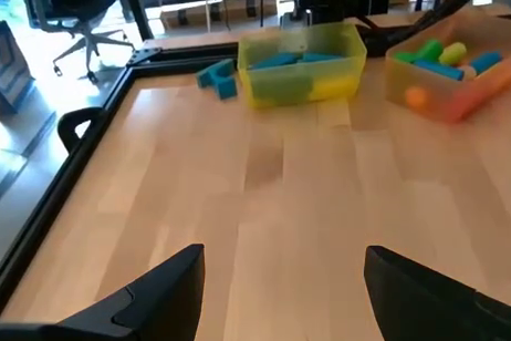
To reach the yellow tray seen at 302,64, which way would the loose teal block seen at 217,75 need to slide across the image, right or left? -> right
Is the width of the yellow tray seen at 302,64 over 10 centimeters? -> yes
